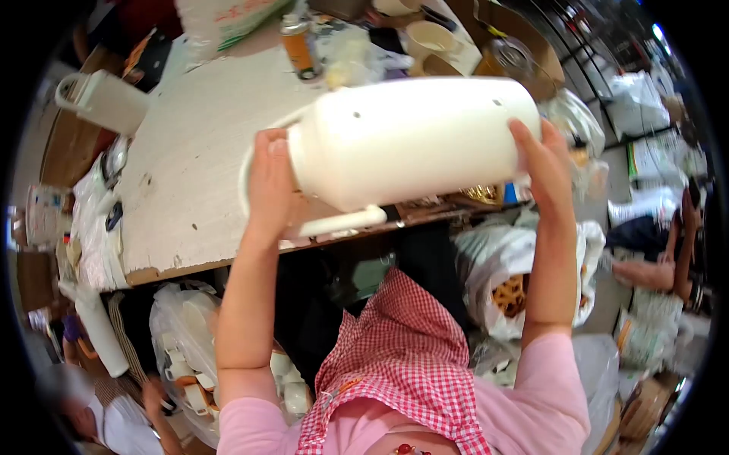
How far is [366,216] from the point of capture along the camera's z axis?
272 mm

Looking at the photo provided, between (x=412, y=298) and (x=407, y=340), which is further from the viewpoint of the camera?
(x=412, y=298)

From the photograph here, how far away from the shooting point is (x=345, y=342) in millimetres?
482

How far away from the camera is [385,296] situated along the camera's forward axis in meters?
0.595

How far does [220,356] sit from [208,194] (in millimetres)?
364

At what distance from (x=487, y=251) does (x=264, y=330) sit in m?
0.733

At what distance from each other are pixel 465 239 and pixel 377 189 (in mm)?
772

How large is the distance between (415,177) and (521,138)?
0.482 feet

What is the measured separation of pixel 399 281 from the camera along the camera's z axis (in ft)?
1.876

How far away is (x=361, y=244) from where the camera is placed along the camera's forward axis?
1084 mm

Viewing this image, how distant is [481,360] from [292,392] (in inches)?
21.39

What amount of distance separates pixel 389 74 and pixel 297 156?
0.306m

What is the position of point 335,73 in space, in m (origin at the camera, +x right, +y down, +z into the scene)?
(-0.059, -0.325, 0.380)

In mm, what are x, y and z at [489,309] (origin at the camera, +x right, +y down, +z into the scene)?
(349, 205, 566)

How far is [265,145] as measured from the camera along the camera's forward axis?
0.239 m

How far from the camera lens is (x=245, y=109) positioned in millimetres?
455

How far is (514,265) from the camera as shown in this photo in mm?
527

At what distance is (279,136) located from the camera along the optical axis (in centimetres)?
24.2

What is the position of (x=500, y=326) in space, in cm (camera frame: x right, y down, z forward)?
(41.5, 27.5, 59.1)
